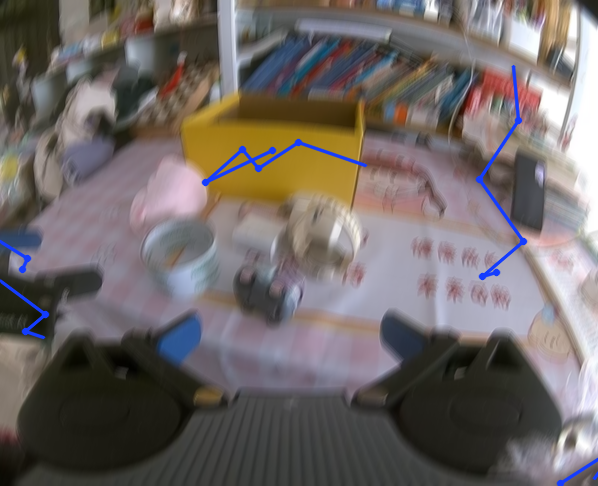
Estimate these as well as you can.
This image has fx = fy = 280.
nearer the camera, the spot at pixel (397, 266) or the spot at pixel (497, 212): The spot at pixel (397, 266)
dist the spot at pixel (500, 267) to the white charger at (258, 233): 32.8 cm
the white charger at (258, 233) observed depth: 30.3 cm
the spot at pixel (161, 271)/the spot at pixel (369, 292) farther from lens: The spot at pixel (369, 292)
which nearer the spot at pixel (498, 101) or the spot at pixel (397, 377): The spot at pixel (397, 377)
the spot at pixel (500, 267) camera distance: 30.4 cm
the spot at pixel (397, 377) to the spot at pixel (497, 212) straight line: 50.2 cm
